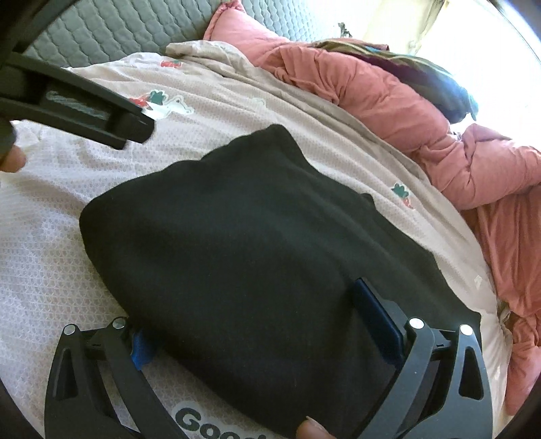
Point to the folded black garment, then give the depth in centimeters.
[257, 243], 11 centimetres
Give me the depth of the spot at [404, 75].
Approx. 35 centimetres
